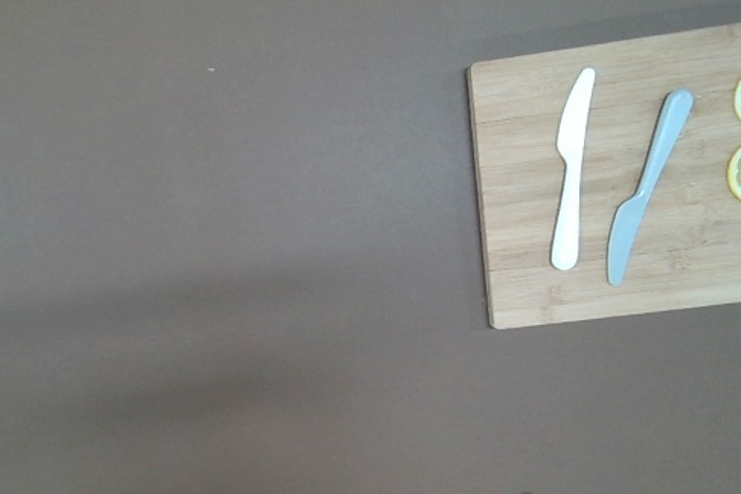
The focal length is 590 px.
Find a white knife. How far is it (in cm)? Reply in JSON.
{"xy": [572, 130], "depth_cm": 51.1}
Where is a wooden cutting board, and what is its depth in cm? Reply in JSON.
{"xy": [708, 247], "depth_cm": 52.1}
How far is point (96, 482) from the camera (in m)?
0.605
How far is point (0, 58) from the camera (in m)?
0.549
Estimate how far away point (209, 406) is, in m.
0.585
